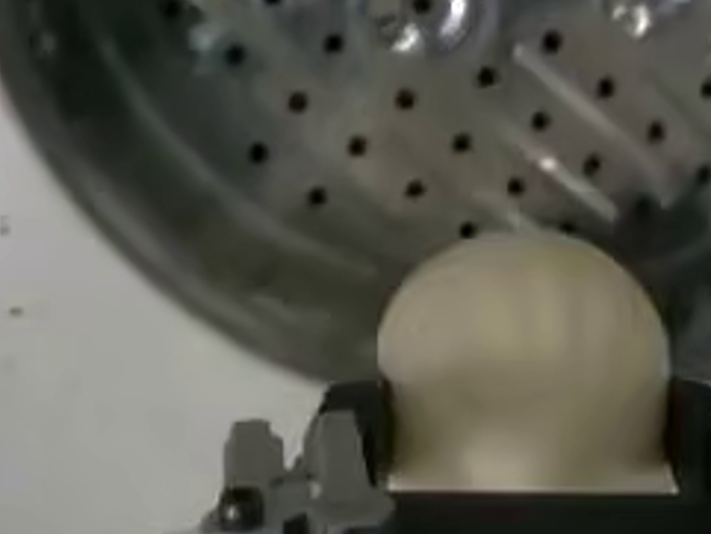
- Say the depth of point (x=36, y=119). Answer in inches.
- Depth: 10.2 in.
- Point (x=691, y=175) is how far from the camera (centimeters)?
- Roughly 33.1 cm from the viewpoint.
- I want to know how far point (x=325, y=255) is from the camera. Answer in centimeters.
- 33.4 cm from the camera.
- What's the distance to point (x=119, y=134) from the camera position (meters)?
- Estimated at 0.296 m.
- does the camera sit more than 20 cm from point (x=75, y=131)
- Yes
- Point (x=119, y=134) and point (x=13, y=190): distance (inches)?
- My estimate is 8.5 in.
